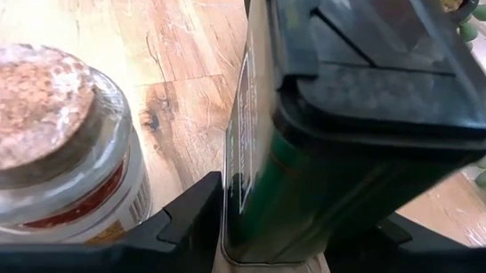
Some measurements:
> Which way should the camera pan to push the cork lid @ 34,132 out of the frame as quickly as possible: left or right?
Right
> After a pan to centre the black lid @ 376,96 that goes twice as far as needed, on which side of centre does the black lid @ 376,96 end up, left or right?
Left
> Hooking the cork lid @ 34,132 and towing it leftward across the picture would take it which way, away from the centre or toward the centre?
Away from the centre
